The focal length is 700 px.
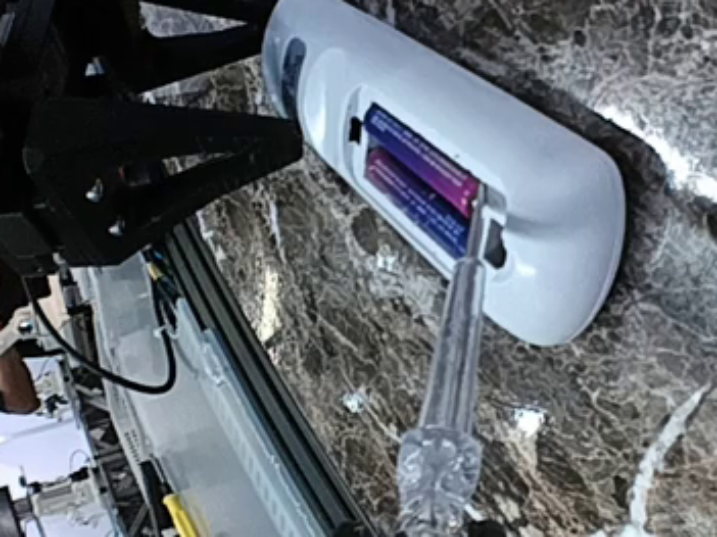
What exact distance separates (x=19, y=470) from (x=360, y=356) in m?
3.63

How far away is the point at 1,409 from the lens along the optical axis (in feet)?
4.72

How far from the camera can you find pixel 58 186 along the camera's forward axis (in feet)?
0.59

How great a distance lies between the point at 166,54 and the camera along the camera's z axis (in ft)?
0.79

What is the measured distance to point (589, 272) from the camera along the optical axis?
0.13 metres

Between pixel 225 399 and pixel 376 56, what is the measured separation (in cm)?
30.8

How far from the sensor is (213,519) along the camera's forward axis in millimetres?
606

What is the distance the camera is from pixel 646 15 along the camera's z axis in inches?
4.42

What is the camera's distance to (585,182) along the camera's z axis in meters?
0.12

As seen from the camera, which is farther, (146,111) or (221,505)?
(221,505)

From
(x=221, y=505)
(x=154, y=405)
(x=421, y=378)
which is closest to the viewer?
(x=421, y=378)

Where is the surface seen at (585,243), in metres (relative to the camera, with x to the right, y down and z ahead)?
(0.042, -0.004, 0.125)

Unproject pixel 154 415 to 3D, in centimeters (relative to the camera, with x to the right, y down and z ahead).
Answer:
(-22.9, 16.7, 75.6)

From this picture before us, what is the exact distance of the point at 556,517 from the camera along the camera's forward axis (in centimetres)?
17.3

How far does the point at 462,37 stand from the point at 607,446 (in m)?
0.10

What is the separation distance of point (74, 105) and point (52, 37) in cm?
3.2

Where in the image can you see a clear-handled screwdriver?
(446,399)

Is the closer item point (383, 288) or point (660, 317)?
point (660, 317)

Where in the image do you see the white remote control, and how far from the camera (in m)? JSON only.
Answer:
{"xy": [497, 194], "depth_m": 0.132}
